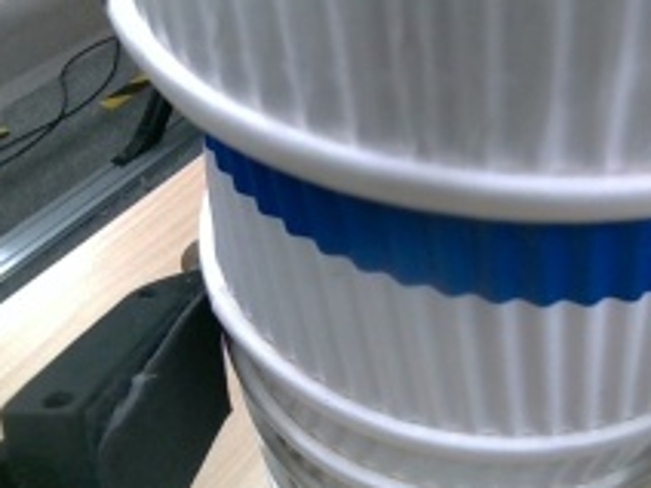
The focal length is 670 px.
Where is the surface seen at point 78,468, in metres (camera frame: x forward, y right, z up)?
(0.067, -0.024, -0.022)

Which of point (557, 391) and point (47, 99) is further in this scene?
point (47, 99)

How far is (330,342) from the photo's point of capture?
64 mm

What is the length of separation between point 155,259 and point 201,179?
0.084 m

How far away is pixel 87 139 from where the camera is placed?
5.432ft

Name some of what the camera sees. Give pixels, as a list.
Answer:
- blue band [502,262]

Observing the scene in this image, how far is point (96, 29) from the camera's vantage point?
1.989 m

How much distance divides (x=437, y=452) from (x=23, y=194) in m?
1.600

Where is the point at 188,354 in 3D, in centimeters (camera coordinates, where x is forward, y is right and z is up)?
(8.6, -1.7, -1.4)

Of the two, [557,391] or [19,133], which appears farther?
[19,133]

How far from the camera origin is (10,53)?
6.067 ft

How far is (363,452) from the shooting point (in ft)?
0.238

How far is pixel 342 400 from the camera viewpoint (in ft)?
0.224

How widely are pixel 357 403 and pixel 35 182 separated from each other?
5.302ft

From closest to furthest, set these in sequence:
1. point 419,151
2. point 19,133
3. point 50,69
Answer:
point 419,151, point 19,133, point 50,69

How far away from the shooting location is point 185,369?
8.6cm

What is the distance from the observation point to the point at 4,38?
72.90 inches

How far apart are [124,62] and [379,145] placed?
6.513 ft
